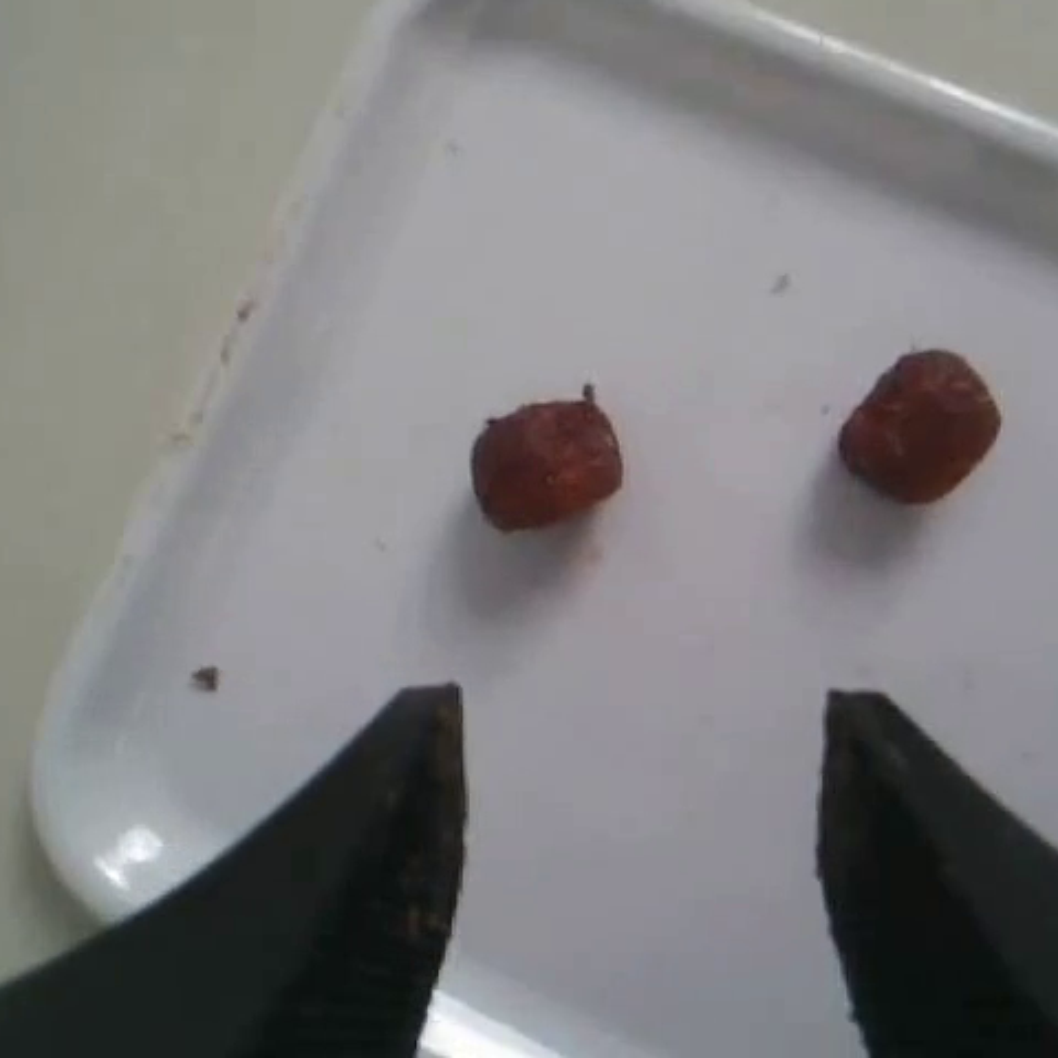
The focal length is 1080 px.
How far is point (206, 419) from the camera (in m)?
0.199
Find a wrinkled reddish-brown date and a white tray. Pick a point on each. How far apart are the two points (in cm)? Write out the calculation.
Wrinkled reddish-brown date: pixel (924, 424), depth ≈ 17.4 cm
White tray: pixel (558, 197), depth ≈ 20.2 cm
Offset across the image ≈ 7.5 cm
Depth offset = 20.2 - 17.4 = 2.8 cm
Straight-line distance = √(offset across the image² + depth offset²) = √(7.5² + 2.8²) = 8.0 cm
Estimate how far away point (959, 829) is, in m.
0.087
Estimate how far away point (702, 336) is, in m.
0.197
